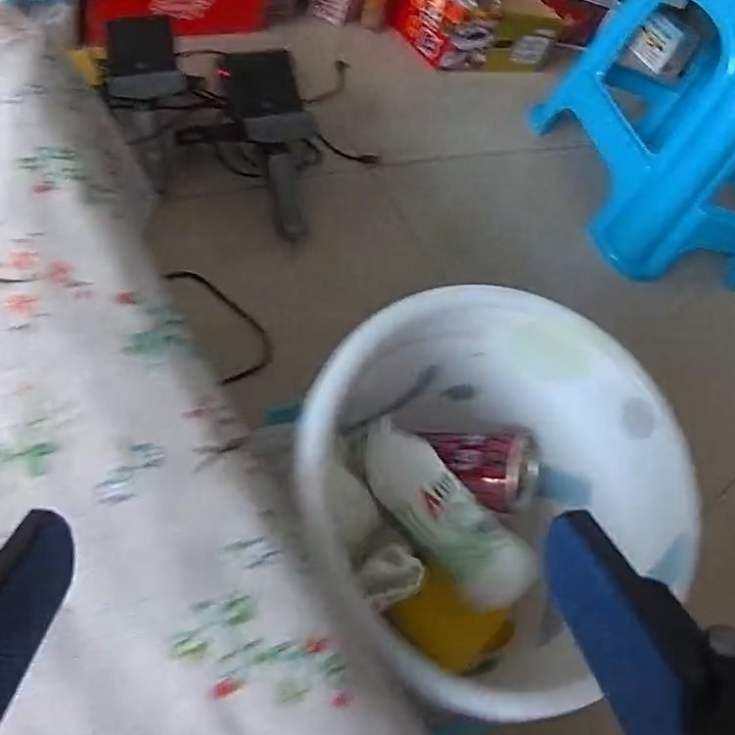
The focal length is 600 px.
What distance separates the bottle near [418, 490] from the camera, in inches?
11.6 inches
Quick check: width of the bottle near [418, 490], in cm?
3.8 centimetres
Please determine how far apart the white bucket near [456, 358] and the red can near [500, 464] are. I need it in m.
0.063 metres
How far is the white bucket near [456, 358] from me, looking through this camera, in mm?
308 millimetres
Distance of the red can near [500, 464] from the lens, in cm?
31.1 centimetres
